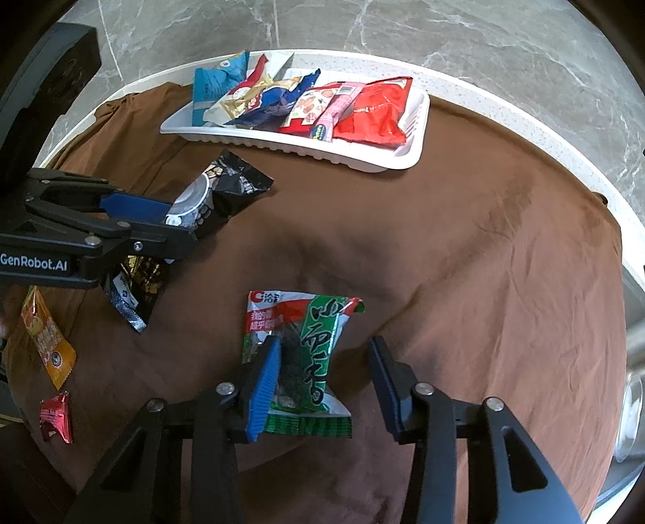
(1) depth of the surface at 236,396
No need to be exact. Spell it out.
Solution: seventy-one millimetres
(2) Given 290 millimetres, is the surface at 488,328 nearer the camera than that? True or false?
Solution: true
(3) From where this photo was taken, how far away is the surface at 288,70? No need to be exact. Spell it out.
Solution: two hundred fifty-nine millimetres
